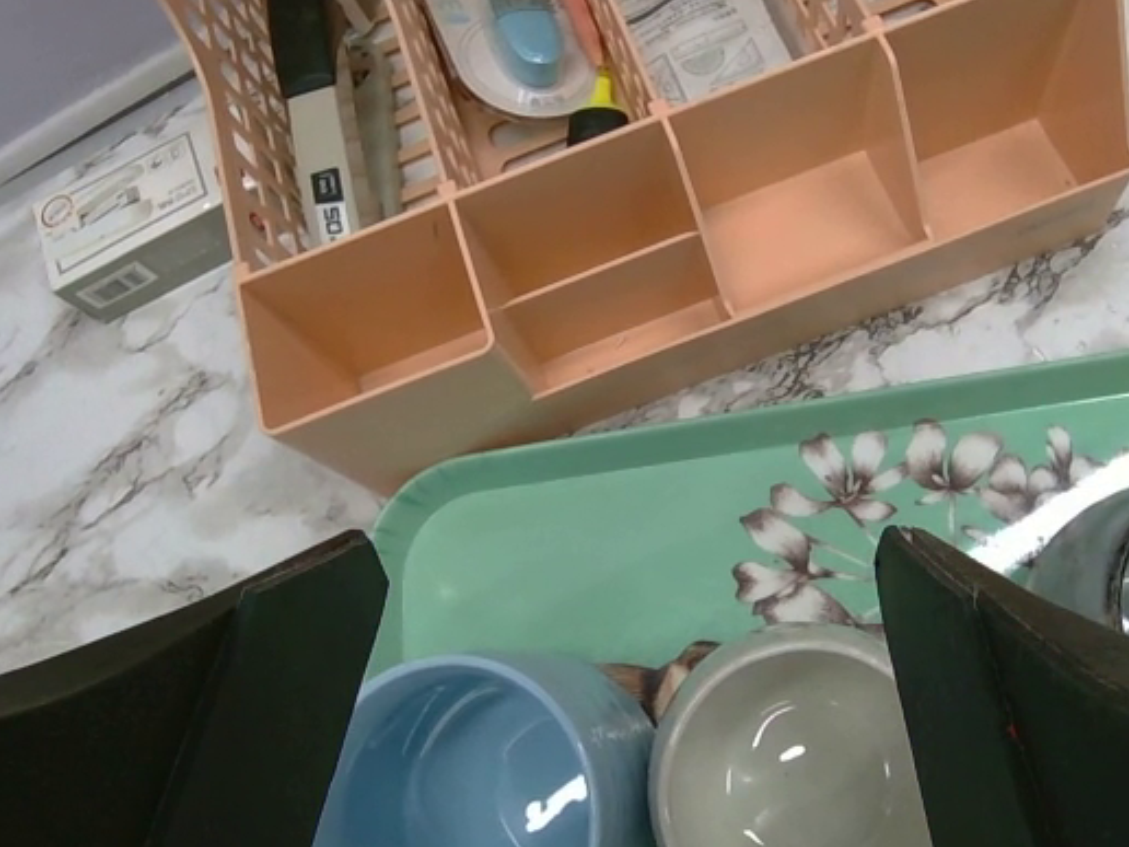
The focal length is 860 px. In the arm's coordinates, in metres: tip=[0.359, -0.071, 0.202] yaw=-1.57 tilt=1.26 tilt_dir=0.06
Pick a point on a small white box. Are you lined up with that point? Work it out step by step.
Small white box: pixel (127, 233)
Where the gripper would land if lowered straight down: (703, 642)
Error right in the picture ~ -0.263 m
Error up in the picture ~ 0.195 m
Picture right, in the arm's axes = (cos(yaw), sin(yaw)) = (cos(-1.57), sin(-1.57)) = (0.001, -1.000)
Picture up, in the arm's axes = (-sin(yaw), cos(yaw)) = (1.000, 0.001)
Move = error right * picture right + error up * picture up = -0.263 * (0.001, -1.000) + 0.195 * (1.000, 0.001) = (0.195, 0.263) m
Target = tip + move = (0.359, -0.071) + (0.195, 0.263) = (0.554, 0.192) m
Distance to move = sqrt(0.195**2 + 0.263**2) = 0.327 m
Lined up (within 0.02 m)? 0.327 >= 0.02, so no
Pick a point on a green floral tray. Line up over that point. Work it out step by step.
Green floral tray: pixel (629, 546)
Where the gripper would land if lowered straight down: (703, 642)
Error right in the picture ~ -0.036 m
Error up in the picture ~ 0.049 m
Picture right, in the arm's axes = (cos(yaw), sin(yaw)) = (cos(-1.57), sin(-1.57)) = (0.001, -1.000)
Picture up, in the arm's axes = (-sin(yaw), cos(yaw)) = (1.000, 0.001)
Move = error right * picture right + error up * picture up = -0.036 * (0.001, -1.000) + 0.049 * (1.000, 0.001) = (0.049, 0.036) m
Target = tip + move = (0.359, -0.071) + (0.049, 0.036) = (0.408, -0.035) m
Distance to move = sqrt(0.049**2 + 0.036**2) = 0.061 m
Already lined up (within 0.02 m)? 0.061 >= 0.02, so no
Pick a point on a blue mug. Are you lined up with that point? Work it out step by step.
Blue mug: pixel (482, 830)
Where the gripper would land if lowered straight down: (703, 642)
Error right in the picture ~ -0.090 m
Error up in the picture ~ -0.054 m
Picture right, in the arm's axes = (cos(yaw), sin(yaw)) = (cos(-1.57), sin(-1.57)) = (0.001, -1.000)
Picture up, in the arm's axes = (-sin(yaw), cos(yaw)) = (1.000, 0.001)
Move = error right * picture right + error up * picture up = -0.090 * (0.001, -1.000) + (-0.054) * (1.000, 0.001) = (-0.054, 0.090) m
Target = tip + move = (0.359, -0.071) + (-0.054, 0.090) = (0.305, 0.019) m
Distance to move = sqrt((-0.054)**2 + 0.090**2) = 0.105 m
Lined up (within 0.02 m)? 0.105 >= 0.02, so no
